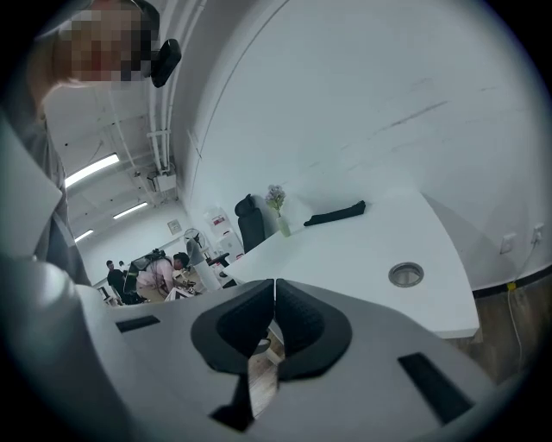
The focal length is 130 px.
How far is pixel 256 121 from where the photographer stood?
839 mm

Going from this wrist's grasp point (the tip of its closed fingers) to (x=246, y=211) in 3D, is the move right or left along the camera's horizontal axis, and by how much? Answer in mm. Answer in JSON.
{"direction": "left", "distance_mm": 290}

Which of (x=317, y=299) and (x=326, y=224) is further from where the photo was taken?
(x=326, y=224)

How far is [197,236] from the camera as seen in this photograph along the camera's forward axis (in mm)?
3781

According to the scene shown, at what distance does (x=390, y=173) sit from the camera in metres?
0.47

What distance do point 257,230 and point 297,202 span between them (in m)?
0.44

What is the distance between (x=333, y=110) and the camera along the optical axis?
20.00 inches

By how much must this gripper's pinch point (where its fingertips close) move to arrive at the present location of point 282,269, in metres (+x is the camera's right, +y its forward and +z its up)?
(0.028, 0.333, -0.129)

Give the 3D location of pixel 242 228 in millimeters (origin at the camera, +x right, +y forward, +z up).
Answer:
(-369, 1407, -114)

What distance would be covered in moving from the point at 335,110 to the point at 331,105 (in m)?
0.04

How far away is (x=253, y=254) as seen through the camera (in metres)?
0.76

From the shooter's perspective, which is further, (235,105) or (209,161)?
(209,161)

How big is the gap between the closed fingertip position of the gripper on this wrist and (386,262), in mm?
288

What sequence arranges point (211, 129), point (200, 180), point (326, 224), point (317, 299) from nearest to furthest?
point (317, 299)
point (326, 224)
point (211, 129)
point (200, 180)

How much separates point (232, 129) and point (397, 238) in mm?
1380

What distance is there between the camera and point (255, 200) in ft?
4.08

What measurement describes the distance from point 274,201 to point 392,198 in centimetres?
62.2

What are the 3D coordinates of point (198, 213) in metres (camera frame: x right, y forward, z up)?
(-2.055, 3.166, 0.114)

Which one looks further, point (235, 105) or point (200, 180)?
point (200, 180)

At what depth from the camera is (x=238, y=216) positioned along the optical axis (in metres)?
1.37

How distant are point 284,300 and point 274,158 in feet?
3.07

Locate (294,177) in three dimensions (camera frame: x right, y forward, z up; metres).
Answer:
(0.121, 0.844, 0.271)

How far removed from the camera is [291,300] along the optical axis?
80 millimetres

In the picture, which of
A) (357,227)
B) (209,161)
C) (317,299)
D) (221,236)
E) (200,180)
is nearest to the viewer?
(317,299)

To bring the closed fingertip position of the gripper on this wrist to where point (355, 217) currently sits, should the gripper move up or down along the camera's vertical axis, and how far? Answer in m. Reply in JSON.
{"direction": "up", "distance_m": 0.057}

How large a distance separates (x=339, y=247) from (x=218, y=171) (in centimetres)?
162.5

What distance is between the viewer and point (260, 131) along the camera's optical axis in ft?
2.81
